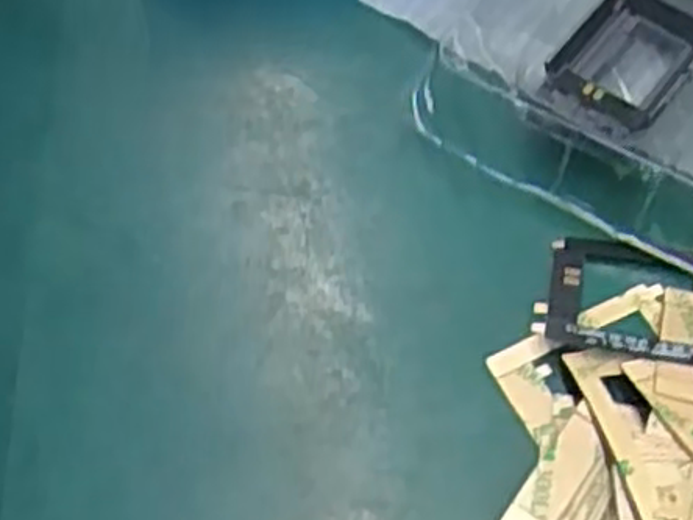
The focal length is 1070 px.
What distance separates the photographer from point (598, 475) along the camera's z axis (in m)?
0.25

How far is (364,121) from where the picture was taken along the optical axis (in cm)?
32.2

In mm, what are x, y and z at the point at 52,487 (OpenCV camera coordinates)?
(-72, 56, 269)

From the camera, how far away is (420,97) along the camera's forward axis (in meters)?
0.32

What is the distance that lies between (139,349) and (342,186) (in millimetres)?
75

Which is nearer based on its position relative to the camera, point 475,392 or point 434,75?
point 475,392

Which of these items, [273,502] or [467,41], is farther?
[467,41]

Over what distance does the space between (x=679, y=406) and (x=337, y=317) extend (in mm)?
91

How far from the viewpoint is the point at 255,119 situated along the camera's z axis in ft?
1.06

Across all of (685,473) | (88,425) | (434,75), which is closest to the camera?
(685,473)

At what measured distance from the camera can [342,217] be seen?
12.15 inches

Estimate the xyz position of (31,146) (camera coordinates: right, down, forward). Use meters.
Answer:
(-0.095, -0.035, 0.329)

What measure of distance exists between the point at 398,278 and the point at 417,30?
90 millimetres

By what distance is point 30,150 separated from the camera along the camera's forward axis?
0.33 metres

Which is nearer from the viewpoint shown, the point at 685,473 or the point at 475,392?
the point at 685,473

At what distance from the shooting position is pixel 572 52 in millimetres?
311

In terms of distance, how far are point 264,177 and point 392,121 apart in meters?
0.04

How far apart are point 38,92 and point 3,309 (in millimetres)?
81

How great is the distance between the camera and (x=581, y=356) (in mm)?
272

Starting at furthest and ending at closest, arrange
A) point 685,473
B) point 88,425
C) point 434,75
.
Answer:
1. point 434,75
2. point 88,425
3. point 685,473

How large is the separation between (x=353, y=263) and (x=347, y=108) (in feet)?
0.17

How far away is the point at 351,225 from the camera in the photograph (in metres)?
0.31

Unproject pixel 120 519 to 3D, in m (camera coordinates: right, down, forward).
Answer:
(-0.054, 0.062, 0.264)
